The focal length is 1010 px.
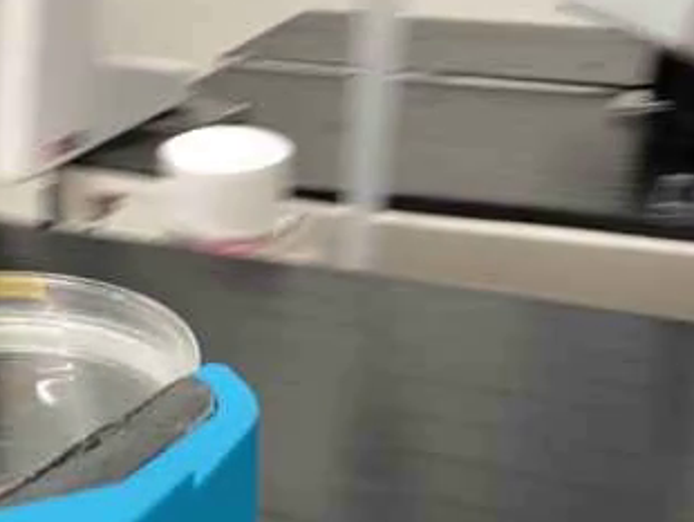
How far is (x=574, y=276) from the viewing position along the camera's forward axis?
384 millimetres

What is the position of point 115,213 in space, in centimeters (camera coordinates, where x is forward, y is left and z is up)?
(40.9, 9.4, 1.9)

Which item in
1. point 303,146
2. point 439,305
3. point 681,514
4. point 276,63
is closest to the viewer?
point 681,514

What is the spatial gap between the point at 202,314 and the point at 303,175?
0.144 metres

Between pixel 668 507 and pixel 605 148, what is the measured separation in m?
0.297

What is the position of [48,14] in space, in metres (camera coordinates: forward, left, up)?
(0.376, 0.110, 0.091)

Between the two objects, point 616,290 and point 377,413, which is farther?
point 616,290

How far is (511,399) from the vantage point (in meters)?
0.248

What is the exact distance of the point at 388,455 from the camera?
22.3cm

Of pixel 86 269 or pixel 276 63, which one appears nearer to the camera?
pixel 86 269

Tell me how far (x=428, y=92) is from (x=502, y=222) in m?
0.207

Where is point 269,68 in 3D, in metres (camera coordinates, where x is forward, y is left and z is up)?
(0.624, 0.047, 0.118)

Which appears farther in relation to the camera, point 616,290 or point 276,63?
point 276,63

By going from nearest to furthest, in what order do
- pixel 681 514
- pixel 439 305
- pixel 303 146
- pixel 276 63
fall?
pixel 681 514
pixel 439 305
pixel 303 146
pixel 276 63

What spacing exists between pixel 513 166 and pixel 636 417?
0.718ft

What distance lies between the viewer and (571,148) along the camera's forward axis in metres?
0.479

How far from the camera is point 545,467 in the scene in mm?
221

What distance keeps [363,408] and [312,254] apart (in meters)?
0.147

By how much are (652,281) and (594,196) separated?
0.161 feet

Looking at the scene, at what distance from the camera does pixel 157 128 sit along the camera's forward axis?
1.526 feet

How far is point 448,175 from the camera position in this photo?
0.427m

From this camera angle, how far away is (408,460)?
0.221 meters

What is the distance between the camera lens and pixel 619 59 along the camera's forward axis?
2.303 feet
